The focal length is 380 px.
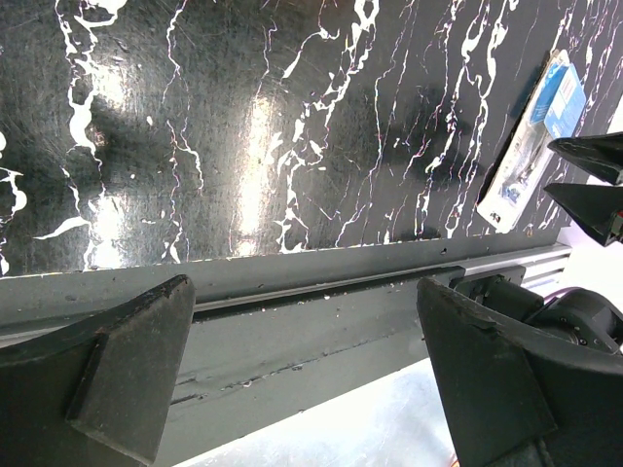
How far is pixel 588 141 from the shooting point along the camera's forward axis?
0.360 m

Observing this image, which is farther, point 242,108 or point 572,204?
point 572,204

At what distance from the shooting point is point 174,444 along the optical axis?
0.885 ft

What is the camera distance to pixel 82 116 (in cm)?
17.4

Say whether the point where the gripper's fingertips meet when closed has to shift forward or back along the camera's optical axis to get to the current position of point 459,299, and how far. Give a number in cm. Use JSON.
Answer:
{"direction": "back", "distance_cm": 3.2}

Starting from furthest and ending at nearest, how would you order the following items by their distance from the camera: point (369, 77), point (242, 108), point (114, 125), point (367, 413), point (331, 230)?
point (367, 413) → point (331, 230) → point (369, 77) → point (242, 108) → point (114, 125)

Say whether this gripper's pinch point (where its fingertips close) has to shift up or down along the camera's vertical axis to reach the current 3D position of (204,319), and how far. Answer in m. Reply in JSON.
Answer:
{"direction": "down", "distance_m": 0.037}

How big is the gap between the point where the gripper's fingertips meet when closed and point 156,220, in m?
0.110

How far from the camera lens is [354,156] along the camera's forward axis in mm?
287

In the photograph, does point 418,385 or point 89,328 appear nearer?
point 89,328

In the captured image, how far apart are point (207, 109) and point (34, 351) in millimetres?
165

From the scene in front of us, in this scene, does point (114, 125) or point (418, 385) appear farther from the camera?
point (418, 385)

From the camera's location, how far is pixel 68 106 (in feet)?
0.556

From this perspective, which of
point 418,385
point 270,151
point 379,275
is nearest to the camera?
point 270,151

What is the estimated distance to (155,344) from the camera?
10.9 centimetres

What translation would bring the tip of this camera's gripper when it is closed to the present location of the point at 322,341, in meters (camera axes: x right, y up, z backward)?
(0.011, -0.073, -0.187)

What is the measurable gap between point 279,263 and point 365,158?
10.5 cm

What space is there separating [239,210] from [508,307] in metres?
0.375

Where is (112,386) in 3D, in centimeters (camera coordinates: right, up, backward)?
(-4.6, -3.4, -8.5)

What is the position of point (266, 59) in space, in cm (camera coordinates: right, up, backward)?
(-2.7, 10.3, -21.8)

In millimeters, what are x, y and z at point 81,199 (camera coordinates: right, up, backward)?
(-114, 18, -186)

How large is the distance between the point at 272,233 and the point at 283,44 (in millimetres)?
119

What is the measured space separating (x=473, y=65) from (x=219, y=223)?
0.267 m

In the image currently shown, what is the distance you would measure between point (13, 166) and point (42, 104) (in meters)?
0.030

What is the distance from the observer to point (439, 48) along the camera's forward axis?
30.2 cm

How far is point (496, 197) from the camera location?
0.442 meters

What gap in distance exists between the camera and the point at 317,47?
0.236m
